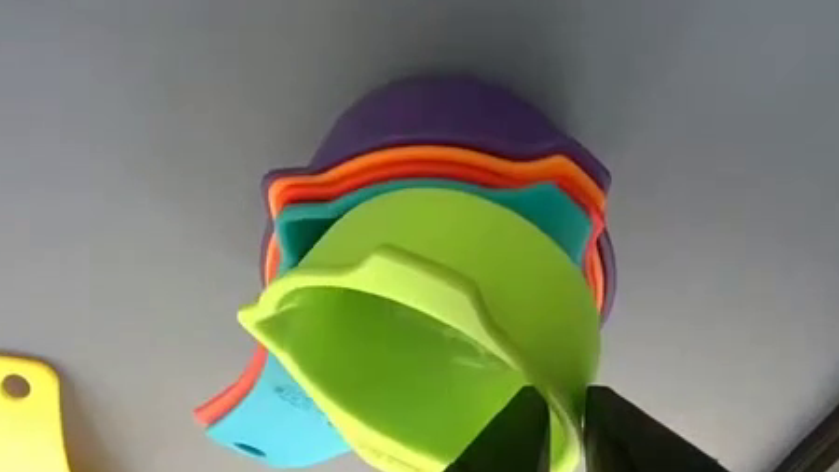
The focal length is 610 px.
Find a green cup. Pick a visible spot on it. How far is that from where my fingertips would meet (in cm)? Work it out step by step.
Where the fingertips would meet: pixel (568, 412), depth: about 11.0 cm
Green cup: pixel (418, 349), depth: about 14.2 cm
Forward = object depth - fingertip depth = 14.2 - 11.0 = 3.2 cm
Right of the fingertips: about -3.2 cm
Down from the fingertips: about -0.9 cm
Straight-line distance = sqrt(forward^2 + right^2 + down^2) = sqrt(3.2^2 + (-3.2)^2 + (-0.9)^2) = 4.6 cm
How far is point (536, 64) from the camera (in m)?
0.166
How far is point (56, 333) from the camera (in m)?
0.225
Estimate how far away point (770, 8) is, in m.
0.158
